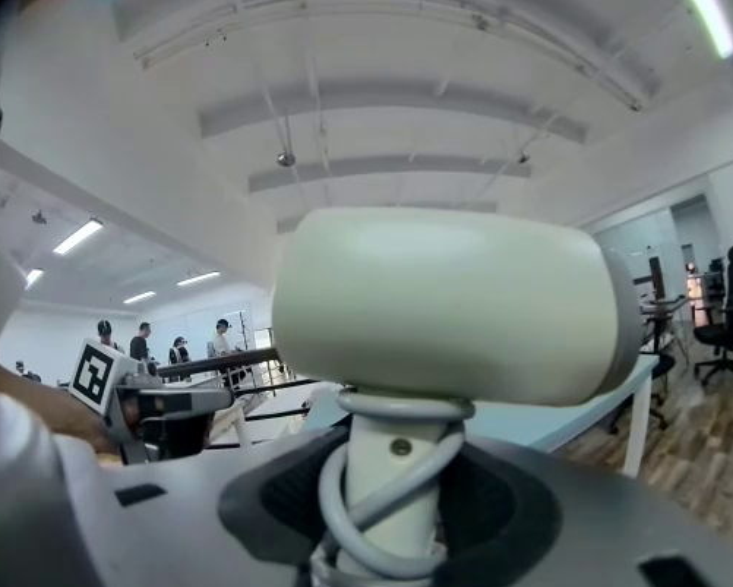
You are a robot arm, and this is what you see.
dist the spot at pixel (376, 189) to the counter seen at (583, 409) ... 4.81 m
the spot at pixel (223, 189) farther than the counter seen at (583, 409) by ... 2.56 m
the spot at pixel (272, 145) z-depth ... 2.84 m
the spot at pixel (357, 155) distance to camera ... 3.46 m
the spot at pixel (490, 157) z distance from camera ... 3.56 m
